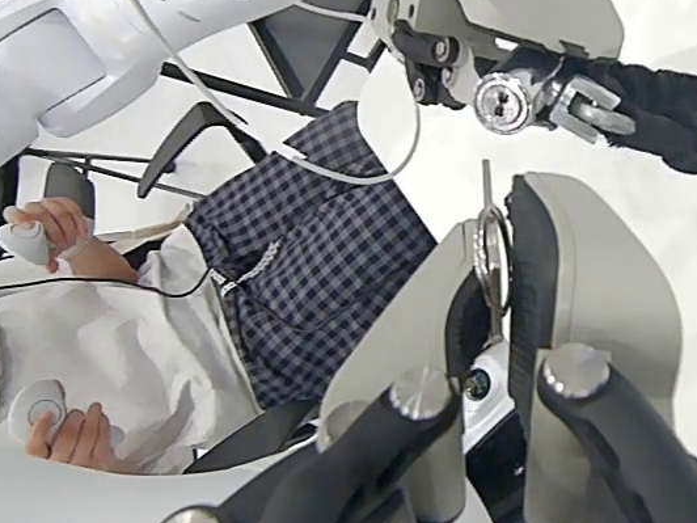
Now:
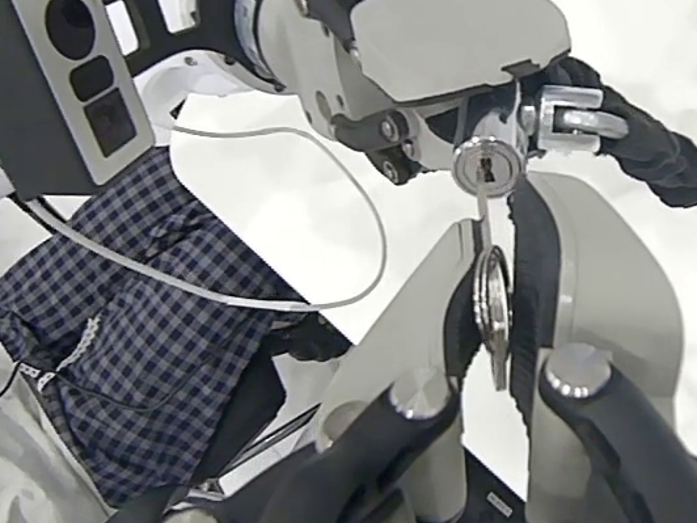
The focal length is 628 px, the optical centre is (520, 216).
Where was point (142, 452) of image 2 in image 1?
[293, 367]
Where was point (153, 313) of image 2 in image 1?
[322, 248]
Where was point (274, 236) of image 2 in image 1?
[434, 195]
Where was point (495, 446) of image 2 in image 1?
hidden
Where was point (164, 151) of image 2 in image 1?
[355, 104]
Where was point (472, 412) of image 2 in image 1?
hidden
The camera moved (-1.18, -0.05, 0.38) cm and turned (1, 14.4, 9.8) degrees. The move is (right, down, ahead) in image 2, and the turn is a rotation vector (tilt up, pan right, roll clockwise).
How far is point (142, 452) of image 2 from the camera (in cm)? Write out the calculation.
Same point in image 1: (293, 367)
Lens distortion: too large to triangulate
Depth ≈ 75.6 cm
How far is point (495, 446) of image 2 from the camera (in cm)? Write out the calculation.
Same point in image 1: hidden, so can't triangulate
Depth ≈ 51.1 cm
